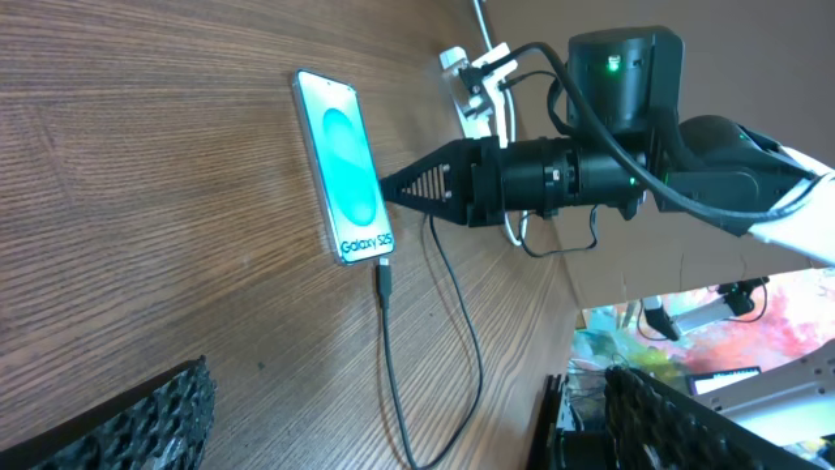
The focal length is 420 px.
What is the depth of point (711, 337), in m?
2.191
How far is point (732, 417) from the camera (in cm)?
40.8
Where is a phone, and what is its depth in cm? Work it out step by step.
Position in the image: (358, 223)
Endpoints: (319, 74), (366, 259)
Apparent size = √((366 − 319)² + (259 − 74)²) = 191 px
Actual size ≈ 14.6 cm
Depth = focal length × actual size / apparent size = 420 × 14.6 / 191 = 32.1 cm
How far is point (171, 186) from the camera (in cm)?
20.9
